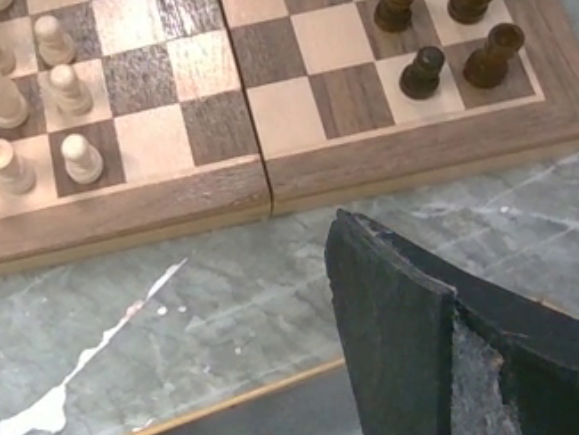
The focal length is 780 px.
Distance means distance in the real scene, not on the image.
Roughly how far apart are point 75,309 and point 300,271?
9.9 cm

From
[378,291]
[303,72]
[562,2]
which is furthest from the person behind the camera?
[562,2]

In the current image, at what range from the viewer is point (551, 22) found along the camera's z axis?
35.7cm

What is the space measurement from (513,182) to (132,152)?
0.17m

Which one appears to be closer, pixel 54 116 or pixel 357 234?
pixel 357 234

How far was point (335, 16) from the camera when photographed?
1.146 feet

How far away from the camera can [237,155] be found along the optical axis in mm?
329

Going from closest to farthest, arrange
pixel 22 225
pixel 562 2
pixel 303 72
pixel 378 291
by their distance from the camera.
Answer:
pixel 378 291 → pixel 22 225 → pixel 303 72 → pixel 562 2

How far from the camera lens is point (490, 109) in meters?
0.34

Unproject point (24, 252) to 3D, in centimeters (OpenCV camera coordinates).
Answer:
(-11.1, 1.5, 31.4)

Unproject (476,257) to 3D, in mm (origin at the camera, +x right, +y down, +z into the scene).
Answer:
(76, 16, 352)

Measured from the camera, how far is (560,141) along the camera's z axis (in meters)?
0.34

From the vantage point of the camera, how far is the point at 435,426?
105 mm

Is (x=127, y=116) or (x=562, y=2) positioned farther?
(x=562, y=2)

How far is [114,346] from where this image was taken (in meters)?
0.33

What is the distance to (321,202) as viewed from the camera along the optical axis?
0.34 metres

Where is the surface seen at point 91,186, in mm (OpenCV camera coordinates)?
(-84, -13, 322)

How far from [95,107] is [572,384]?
11.23 inches

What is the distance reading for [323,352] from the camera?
0.34 metres

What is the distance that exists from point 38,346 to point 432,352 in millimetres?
258

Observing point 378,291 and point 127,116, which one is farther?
point 127,116

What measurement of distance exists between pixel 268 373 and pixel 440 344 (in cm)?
23.7

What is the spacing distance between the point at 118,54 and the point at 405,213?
145 mm
